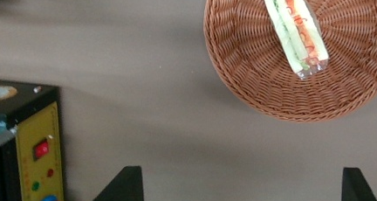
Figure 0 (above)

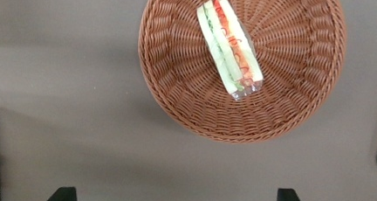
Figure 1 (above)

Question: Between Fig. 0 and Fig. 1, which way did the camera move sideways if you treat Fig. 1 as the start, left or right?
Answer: left

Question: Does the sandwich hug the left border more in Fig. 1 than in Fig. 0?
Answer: yes

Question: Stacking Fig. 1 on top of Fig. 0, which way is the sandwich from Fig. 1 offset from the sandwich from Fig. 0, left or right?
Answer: left

